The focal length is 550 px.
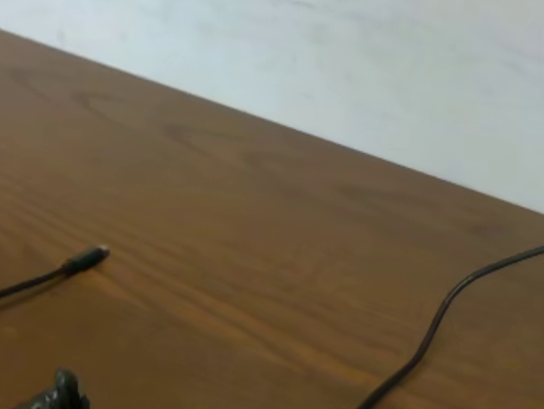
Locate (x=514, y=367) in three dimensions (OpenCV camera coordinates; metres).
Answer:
(0.165, 0.111, 0.352)

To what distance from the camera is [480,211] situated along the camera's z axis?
21.37 inches

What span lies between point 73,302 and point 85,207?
0.11 m

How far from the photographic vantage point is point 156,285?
37.7 centimetres

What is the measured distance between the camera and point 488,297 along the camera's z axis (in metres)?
0.42

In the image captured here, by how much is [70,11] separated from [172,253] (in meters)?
0.42

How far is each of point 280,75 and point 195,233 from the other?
0.821ft

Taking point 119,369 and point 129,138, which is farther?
point 129,138

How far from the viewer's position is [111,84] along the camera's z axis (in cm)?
66.4

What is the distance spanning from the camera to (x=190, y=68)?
0.66 metres

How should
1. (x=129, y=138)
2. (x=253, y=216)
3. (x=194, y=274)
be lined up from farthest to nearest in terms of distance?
(x=129, y=138), (x=253, y=216), (x=194, y=274)

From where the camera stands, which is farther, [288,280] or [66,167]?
[66,167]

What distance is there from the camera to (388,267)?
433mm

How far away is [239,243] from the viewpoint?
0.43 metres

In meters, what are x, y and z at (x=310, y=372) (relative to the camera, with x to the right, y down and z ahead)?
(0.024, 0.101, 0.327)

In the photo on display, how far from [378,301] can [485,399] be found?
10.2 centimetres

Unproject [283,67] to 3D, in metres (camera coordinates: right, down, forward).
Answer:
(0.015, -0.150, 0.608)

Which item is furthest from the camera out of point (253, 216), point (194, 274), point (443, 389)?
point (253, 216)

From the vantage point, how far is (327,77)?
0.59 metres

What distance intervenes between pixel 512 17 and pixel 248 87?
291mm

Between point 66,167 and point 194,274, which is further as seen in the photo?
point 66,167

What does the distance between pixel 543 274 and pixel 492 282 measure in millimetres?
61

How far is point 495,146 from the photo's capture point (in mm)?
552
